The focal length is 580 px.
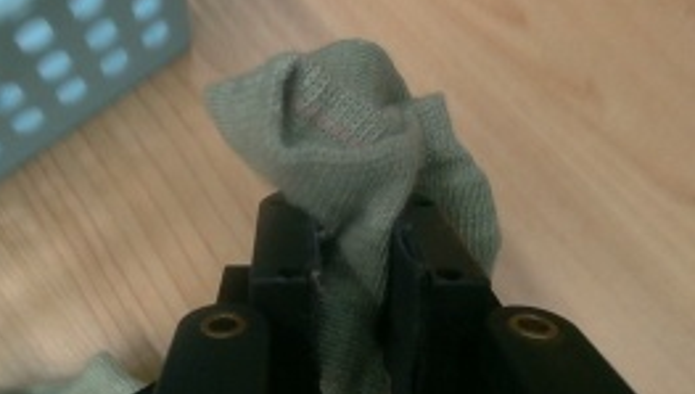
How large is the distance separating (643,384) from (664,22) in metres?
0.13

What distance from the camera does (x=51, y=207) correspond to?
0.17 m

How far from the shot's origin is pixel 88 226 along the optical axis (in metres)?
0.17

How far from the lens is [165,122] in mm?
186

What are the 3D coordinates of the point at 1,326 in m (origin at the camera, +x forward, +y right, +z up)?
(0.159, -0.103, -0.038)

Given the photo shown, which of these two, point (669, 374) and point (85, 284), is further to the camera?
point (669, 374)

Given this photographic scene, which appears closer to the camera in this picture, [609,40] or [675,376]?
[675,376]

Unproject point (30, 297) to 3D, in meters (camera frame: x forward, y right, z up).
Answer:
(0.163, -0.096, -0.030)

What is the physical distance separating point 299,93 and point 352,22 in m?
0.12

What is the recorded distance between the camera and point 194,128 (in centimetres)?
18.7

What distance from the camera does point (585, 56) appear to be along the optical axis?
0.22m

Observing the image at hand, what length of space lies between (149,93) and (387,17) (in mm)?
88

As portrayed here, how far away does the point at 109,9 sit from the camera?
0.14 meters

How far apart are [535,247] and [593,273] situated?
0.066 feet

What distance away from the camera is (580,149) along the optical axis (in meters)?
0.21

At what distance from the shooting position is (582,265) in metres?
0.19

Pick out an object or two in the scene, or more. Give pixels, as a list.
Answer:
- grey-green sock [360,144]

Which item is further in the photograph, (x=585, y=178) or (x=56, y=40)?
(x=585, y=178)
